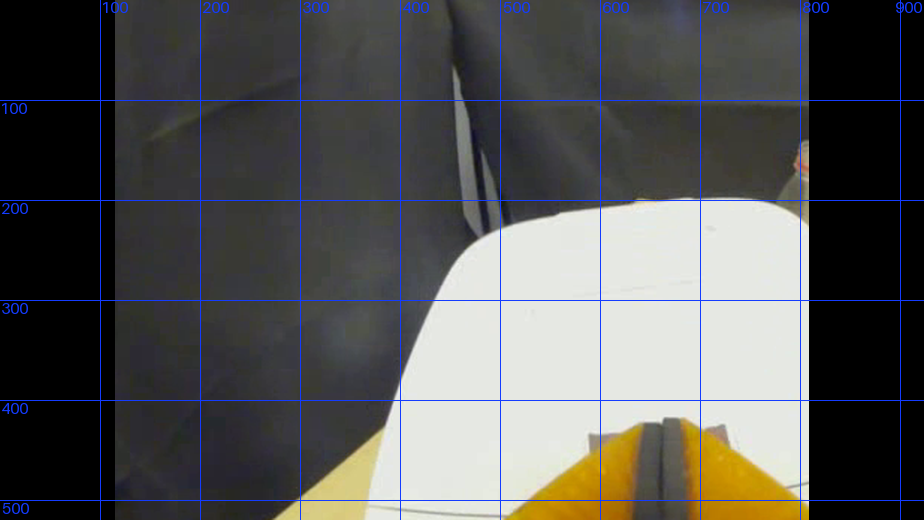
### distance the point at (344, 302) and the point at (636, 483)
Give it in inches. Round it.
31 in.

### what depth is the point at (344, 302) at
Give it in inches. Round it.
33 in.

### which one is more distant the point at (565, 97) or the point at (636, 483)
The point at (565, 97).

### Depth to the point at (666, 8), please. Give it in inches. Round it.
22 in.

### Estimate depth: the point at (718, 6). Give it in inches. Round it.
20 in.

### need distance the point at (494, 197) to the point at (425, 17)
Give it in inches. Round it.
19 in.

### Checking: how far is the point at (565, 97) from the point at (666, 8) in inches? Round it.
10 in.

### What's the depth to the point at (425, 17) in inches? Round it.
30 in.

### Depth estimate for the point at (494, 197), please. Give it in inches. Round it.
43 in.

